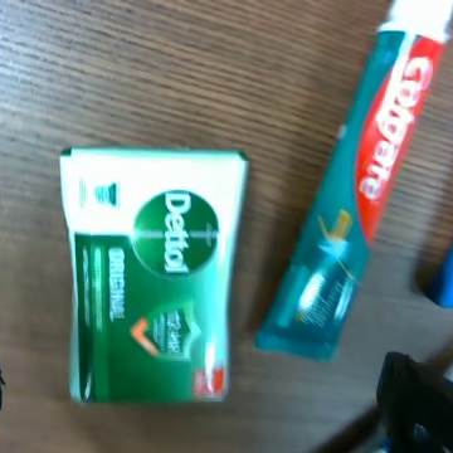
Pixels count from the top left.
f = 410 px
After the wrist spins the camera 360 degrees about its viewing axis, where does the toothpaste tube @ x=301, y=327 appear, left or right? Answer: Right.
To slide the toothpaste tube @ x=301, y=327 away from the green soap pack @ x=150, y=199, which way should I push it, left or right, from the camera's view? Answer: Right.
